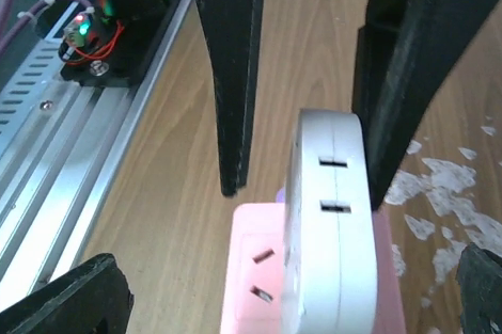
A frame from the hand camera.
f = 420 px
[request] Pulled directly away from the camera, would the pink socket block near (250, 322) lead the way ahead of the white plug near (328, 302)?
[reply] Yes
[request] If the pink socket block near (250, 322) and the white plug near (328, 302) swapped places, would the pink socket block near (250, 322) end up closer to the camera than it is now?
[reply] Yes
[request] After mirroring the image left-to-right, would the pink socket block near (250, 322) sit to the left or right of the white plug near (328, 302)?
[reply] Right
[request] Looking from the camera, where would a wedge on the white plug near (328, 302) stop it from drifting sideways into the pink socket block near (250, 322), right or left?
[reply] Left
